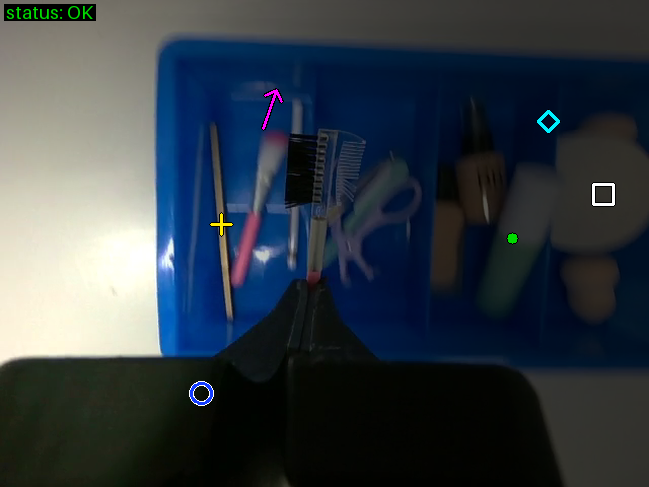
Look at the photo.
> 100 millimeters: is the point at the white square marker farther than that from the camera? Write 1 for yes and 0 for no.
1
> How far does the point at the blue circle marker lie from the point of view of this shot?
The camera is 35 millimeters from the point at the blue circle marker.
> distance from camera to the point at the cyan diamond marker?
Approximately 273 millimeters.
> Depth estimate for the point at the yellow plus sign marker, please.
Close to 315 millimeters.
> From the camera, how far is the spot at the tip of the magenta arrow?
Roughly 293 millimeters from the viewpoint.
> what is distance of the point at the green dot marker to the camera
Looks like 271 millimeters.
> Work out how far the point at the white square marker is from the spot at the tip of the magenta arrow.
250 millimeters
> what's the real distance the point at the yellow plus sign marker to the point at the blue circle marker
Somewhere around 290 millimeters.
